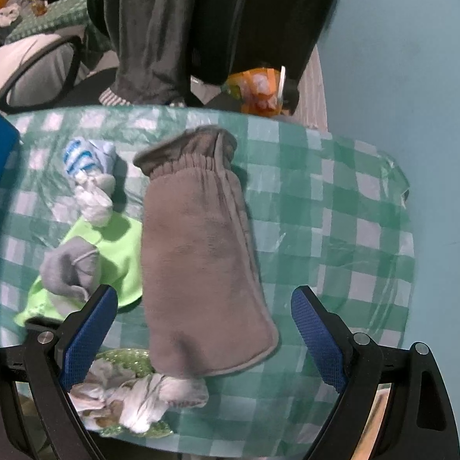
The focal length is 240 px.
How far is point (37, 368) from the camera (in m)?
0.051
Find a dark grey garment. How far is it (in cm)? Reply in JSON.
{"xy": [148, 61], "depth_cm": 45.6}
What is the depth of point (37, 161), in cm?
24.9
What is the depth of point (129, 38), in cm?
42.0
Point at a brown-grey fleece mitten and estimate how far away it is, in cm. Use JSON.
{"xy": [209, 321], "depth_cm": 17.1}
